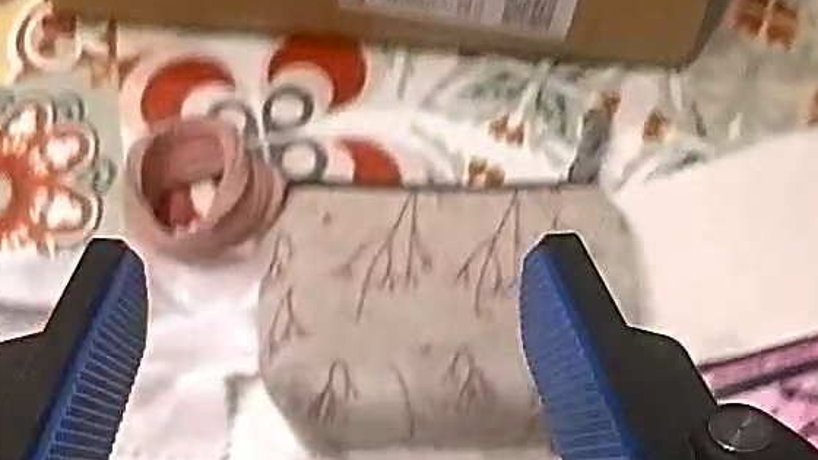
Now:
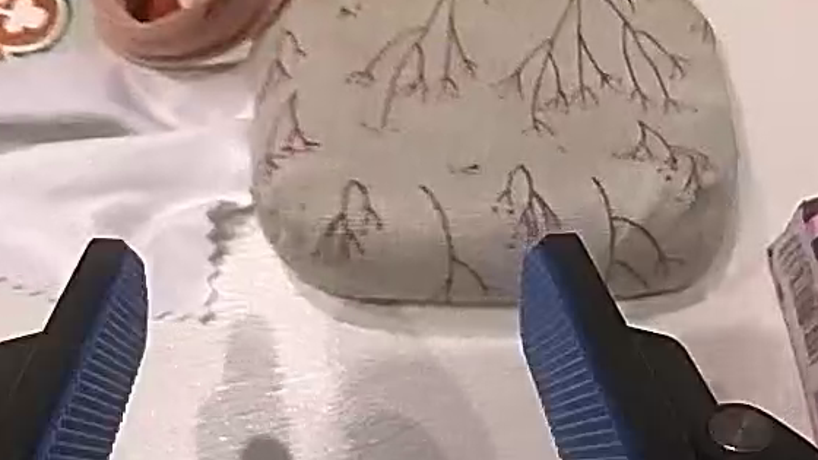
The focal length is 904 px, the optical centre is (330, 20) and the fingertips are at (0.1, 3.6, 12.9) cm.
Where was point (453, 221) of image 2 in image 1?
[412, 391]
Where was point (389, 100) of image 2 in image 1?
[364, 291]
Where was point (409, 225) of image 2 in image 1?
[379, 394]
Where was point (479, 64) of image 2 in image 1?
[435, 260]
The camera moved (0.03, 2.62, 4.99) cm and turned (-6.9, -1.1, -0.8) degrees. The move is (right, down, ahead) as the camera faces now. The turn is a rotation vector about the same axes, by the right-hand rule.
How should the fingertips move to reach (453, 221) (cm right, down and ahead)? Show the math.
Match in image 1: (412, 391)
Lens distortion: too large to triangulate
Depth by eye ~ 14.9 cm
Right of the camera = (x - centre x) * depth / focal length = (453 - 330) * 14.9 / 904 = 2.0 cm
Down from the camera = (y - centre y) * depth / focal length = (221 - 20) * 14.9 / 904 = 3.3 cm
From the fingertips = (right, down, depth) - fingertips = (2.0, 3.3, 14.9) - (0.1, 3.6, 12.9) = (1.9, -0.3, 2.0) cm
Between the fingers? no
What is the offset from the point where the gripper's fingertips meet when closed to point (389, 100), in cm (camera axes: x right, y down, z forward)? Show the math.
Match in image 1: (364, 291)
Lens distortion: too large to triangulate
Depth by eye ~ 17.8 cm
Right of the camera = (x - centre x) * depth / focal length = (389 - 330) * 17.8 / 904 = 1.2 cm
Down from the camera = (y - centre y) * depth / focal length = (100 - 20) * 17.8 / 904 = 1.6 cm
From the fingertips = (right, down, depth) - fingertips = (1.2, 1.6, 17.8) - (0.1, 3.6, 12.9) = (1.1, -2.0, 4.9) cm
Between the fingers? no
